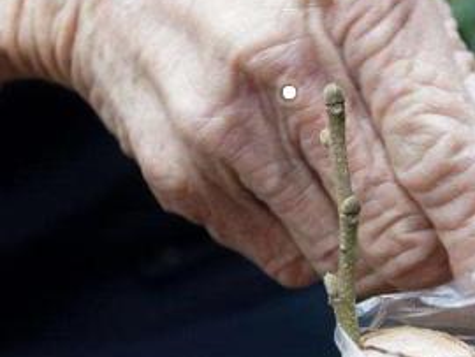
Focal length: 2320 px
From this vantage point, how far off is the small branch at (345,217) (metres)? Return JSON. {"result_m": 0.614}
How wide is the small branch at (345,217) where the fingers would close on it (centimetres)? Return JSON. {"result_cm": 0.6}
